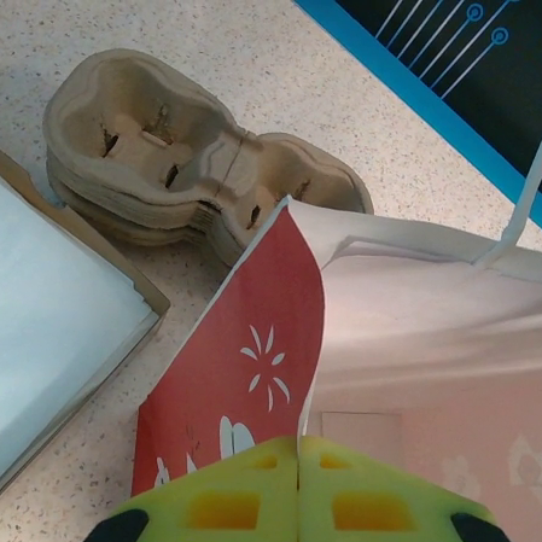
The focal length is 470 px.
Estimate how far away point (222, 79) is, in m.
0.450
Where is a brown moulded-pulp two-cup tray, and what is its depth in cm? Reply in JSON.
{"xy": [151, 157], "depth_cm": 32.7}
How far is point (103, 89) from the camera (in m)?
0.293
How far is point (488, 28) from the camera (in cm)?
50.1
